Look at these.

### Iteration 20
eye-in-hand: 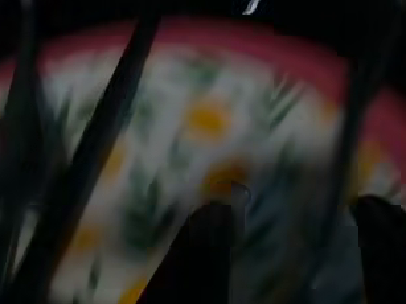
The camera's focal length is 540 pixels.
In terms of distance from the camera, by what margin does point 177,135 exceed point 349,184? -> Roughly 25 mm.
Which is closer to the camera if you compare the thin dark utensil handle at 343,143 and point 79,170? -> The thin dark utensil handle at 343,143 is closer to the camera.
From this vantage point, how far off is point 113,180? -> 164 mm.
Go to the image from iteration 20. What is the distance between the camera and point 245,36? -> 167 mm from the camera.

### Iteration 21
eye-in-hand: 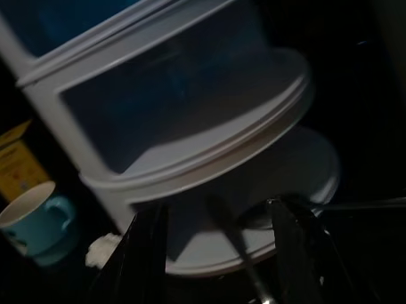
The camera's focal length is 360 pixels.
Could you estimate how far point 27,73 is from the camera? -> Maybe 250 mm.

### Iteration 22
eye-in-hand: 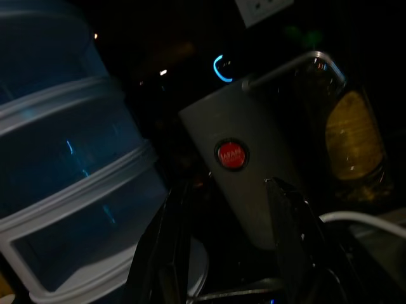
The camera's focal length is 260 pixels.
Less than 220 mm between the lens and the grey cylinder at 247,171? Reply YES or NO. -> NO
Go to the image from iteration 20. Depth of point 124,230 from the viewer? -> It's about 157 mm away.
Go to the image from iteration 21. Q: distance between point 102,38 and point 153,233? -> 174 mm
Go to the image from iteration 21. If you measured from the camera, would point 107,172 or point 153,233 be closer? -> It's point 153,233.
